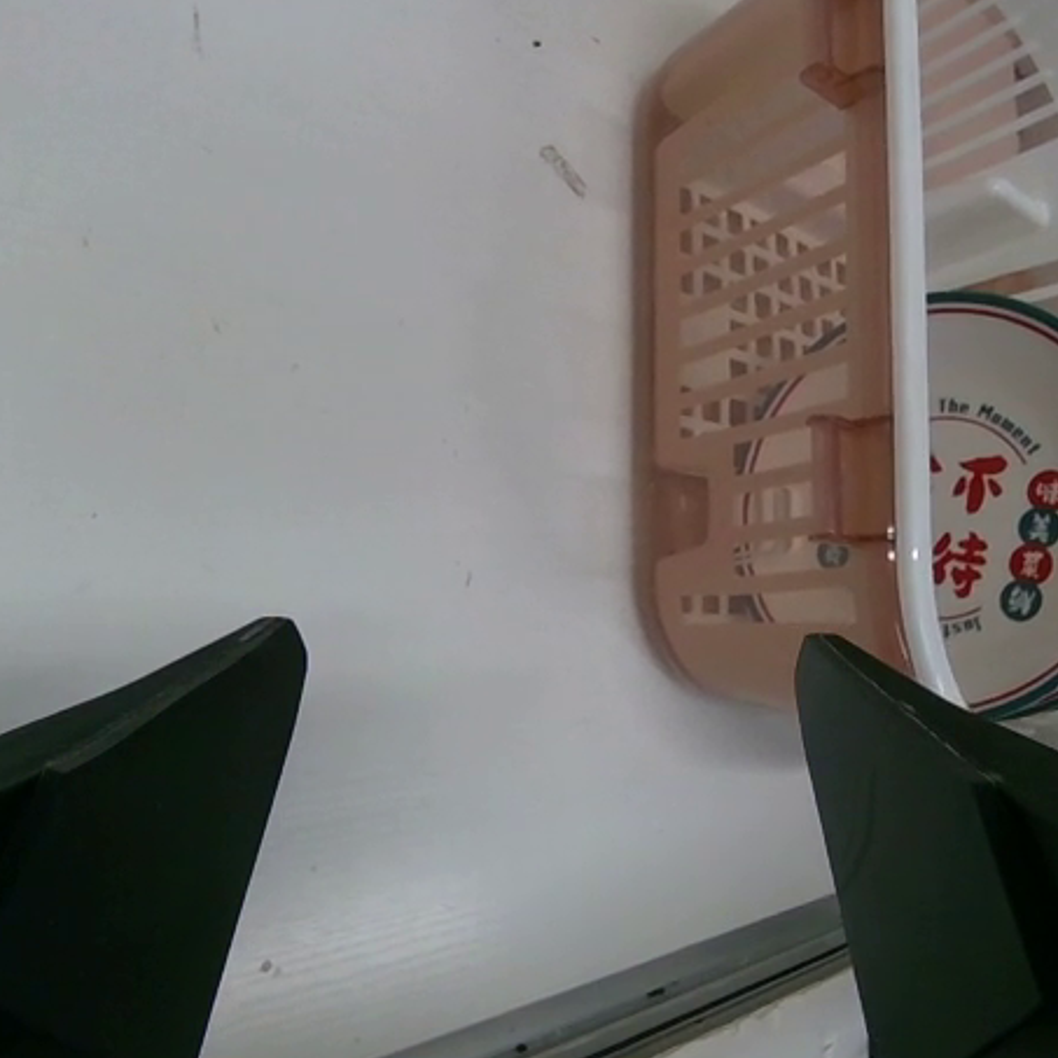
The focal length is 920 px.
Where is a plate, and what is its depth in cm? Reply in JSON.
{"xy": [1045, 461], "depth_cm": 39.6}
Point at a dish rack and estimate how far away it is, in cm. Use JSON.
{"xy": [874, 141], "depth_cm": 34.0}
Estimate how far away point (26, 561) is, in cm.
27.8
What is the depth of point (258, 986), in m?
0.317
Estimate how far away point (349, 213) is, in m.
0.357
